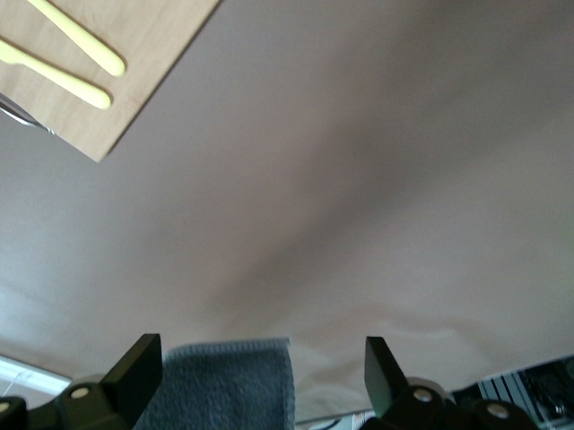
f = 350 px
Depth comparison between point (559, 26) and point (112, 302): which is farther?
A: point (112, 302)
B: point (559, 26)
A
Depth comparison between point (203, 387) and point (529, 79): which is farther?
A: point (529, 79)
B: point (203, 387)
A
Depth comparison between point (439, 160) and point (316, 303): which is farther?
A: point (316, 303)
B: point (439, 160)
A
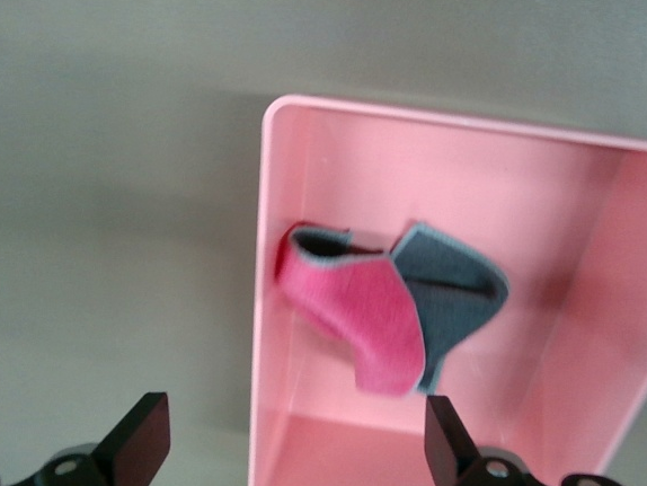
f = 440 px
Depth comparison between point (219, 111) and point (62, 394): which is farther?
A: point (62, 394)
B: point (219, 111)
A
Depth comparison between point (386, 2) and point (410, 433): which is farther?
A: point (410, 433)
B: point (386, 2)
A
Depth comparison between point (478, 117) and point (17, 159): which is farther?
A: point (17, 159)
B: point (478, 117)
A
